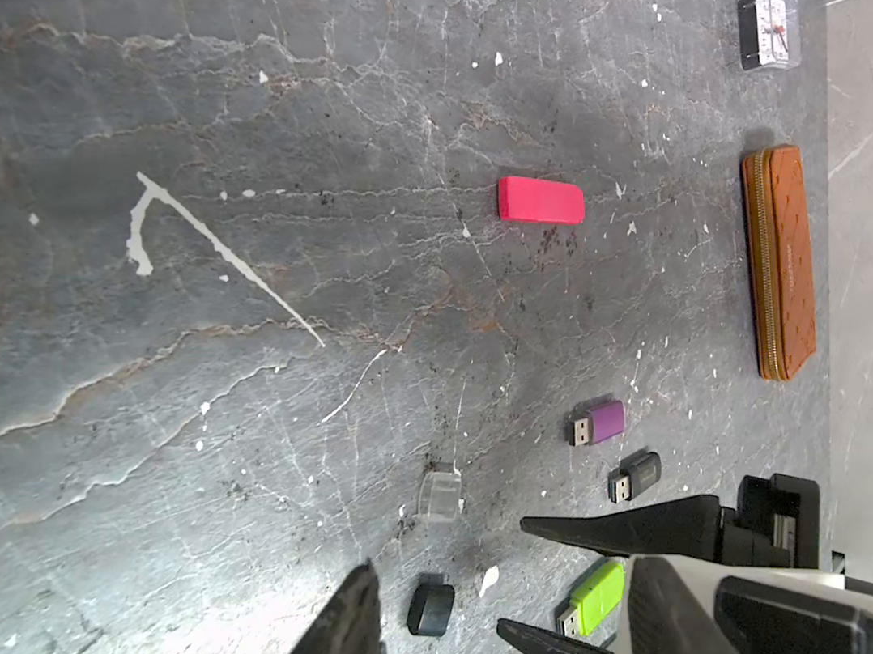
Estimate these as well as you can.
The alignment correction needed for the pink usb drive at (x=536, y=200) in the gripper frame is 1.3 cm right and 1.0 cm up.
To bring the tool in line with the brown wallet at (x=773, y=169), nudge it right.
Depth-wise, along the approach, the pink usb drive at (x=536, y=200) lies in front of the fingers by 18.0 cm.
Along where the gripper points, the separation between its tips and the brown wallet is 38.6 cm.
